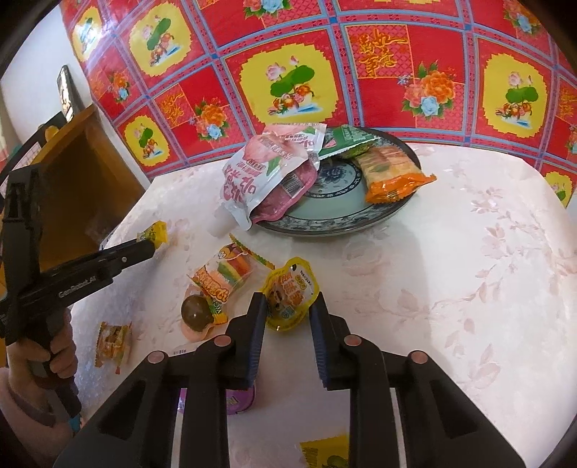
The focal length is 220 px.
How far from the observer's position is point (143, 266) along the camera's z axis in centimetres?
21.1

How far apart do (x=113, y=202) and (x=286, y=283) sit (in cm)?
60.1

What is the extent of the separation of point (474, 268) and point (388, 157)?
10.5 cm

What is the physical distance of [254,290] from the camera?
0.153 m

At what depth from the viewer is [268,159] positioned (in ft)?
0.526

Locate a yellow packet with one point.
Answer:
(324, 452)

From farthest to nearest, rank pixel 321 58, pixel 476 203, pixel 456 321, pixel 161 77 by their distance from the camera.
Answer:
pixel 161 77 > pixel 321 58 > pixel 476 203 > pixel 456 321

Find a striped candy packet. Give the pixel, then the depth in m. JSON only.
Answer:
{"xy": [219, 277], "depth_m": 0.141}

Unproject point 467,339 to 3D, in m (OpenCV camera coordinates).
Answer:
(0.101, 0.056, 0.086)

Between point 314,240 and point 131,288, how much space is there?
20.3 cm

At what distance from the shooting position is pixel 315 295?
0.368 ft

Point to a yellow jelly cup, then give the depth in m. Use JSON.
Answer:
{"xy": [292, 284], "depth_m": 0.117}

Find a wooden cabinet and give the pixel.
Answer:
[82,173]

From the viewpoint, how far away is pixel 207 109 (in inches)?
10.25

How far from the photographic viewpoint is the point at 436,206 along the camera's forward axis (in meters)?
0.149

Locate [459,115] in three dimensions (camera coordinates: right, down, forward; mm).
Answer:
(200, -148, 169)

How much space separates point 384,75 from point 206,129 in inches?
10.14

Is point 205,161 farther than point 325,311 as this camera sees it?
Yes

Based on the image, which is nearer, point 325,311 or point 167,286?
point 325,311

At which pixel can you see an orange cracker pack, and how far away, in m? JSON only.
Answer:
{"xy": [389, 173], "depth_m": 0.133}

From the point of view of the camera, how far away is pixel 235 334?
0.086 m

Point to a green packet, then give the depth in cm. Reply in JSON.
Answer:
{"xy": [346, 139], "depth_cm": 17.9}

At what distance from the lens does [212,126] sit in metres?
0.285
